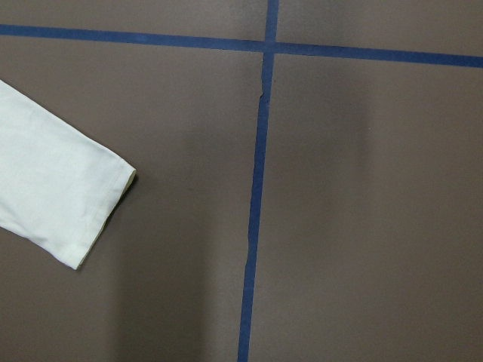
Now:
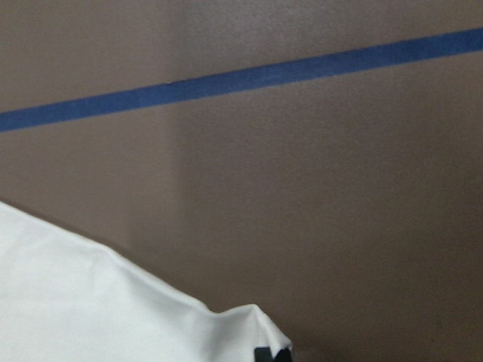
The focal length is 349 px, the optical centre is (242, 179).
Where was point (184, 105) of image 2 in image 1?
[96, 43]
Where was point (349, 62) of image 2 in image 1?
[179, 41]
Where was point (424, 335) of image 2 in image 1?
[185, 177]
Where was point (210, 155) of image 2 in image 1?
[104, 72]
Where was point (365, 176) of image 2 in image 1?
[175, 98]
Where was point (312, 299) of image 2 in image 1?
[139, 151]
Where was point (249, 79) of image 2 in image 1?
[130, 38]
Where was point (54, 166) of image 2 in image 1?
[21, 59]
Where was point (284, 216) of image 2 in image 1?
[134, 110]
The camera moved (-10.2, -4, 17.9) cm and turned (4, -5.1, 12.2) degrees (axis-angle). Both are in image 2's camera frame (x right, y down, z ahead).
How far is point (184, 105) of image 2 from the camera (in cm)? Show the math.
Same point in image 1: (96, 43)
Lens distortion: small
With the camera's turn undone = (96, 43) rotated by (-4, 5.1, -12.2) degrees = (112, 103)
Shift in x = 112 - 184 = -72 px
Pixels from centre = 112 - 242 = -130 px
Depth = (focal length * move right - pixels from centre * move ahead) / shift = (349 * (-10.2) - (-130) * 17.9) / (-72) = (-3559.8 - (-2327)) / (-72) = -1232.8 / (-72) = 17.1 cm
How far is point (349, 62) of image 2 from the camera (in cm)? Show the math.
Same point in image 1: (179, 41)
Lens distortion: small
With the camera's turn undone = (179, 41) rotated by (-4, 5.1, -12.2) degrees = (187, 83)
Shift in x = 187 - 349 = -162 px
Pixels from centre = 187 - 242 = -55 px
Depth = (focal length * move right - pixels from centre * move ahead) / shift = (349 * (-10.2) - (-55) * 17.9) / (-162) = (-3559.8 - (-984.5)) / (-162) = -2575.3 / (-162) = 15.9 cm
